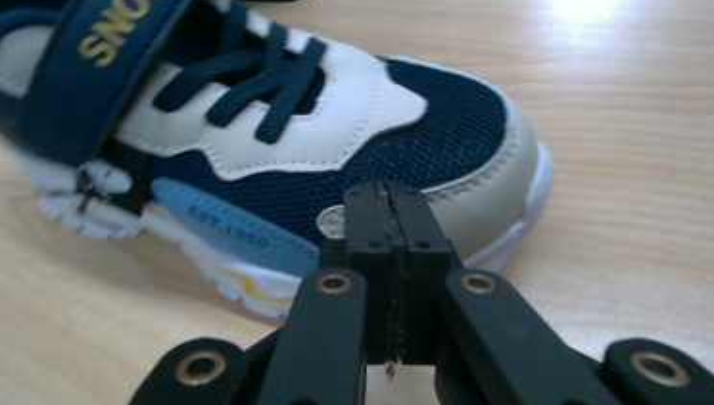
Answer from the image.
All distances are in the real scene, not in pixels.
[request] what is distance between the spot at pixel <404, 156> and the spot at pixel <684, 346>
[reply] 3.7 inches
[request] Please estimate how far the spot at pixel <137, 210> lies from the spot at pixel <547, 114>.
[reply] 6.4 inches
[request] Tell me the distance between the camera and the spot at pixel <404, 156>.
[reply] 4.8 inches
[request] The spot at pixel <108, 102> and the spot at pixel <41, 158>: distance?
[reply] 1.4 inches
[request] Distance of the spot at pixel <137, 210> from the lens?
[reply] 5.6 inches
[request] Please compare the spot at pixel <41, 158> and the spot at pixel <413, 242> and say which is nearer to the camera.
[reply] the spot at pixel <413, 242>
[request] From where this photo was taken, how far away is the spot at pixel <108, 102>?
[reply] 4.7 inches
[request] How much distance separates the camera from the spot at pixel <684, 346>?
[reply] 4.7 inches
